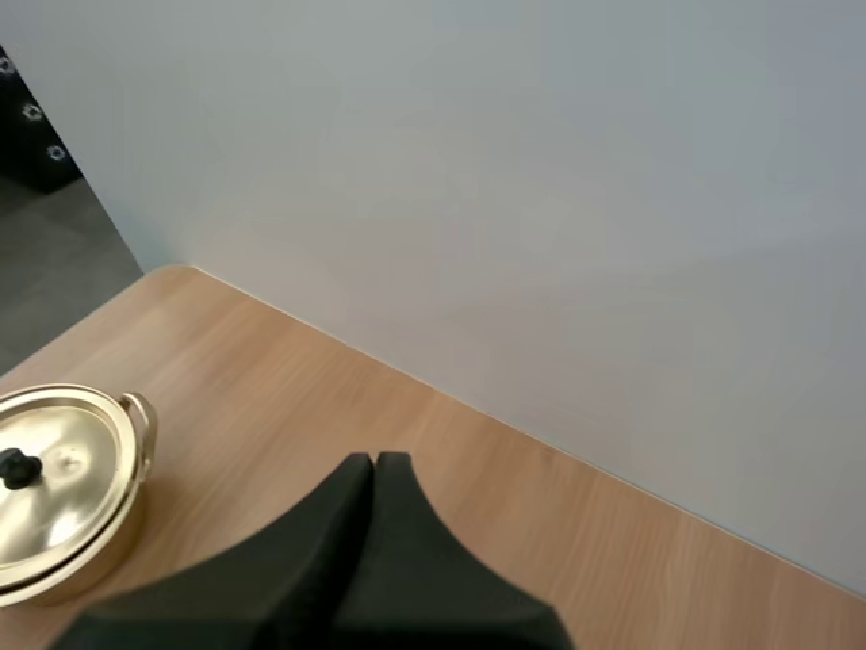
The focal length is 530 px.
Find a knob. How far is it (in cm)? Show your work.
Position in the image: (16, 467)
Opposite edges: (20, 450), (20, 488)
Apparent size = 488 - 450 = 38 px
Physical size ≈ 2.9 cm
Depth = focal length · physical size / apparent size = 530 · 2.9 / 38 = 40.4 cm
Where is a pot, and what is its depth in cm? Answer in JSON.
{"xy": [102, 535], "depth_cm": 39.9}
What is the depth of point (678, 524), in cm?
48.1
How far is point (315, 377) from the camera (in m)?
0.586
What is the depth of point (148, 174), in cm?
59.1
